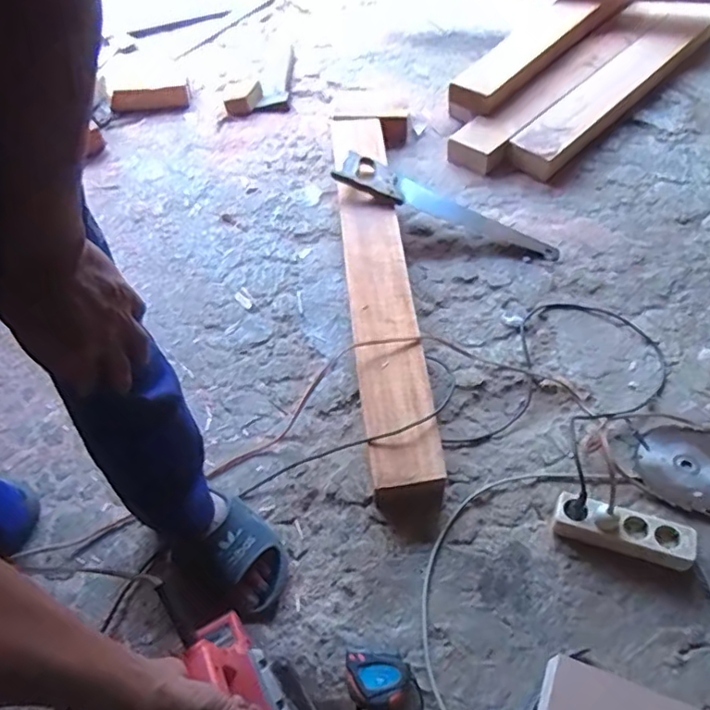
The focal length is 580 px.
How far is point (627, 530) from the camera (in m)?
0.86
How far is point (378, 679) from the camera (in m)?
0.75
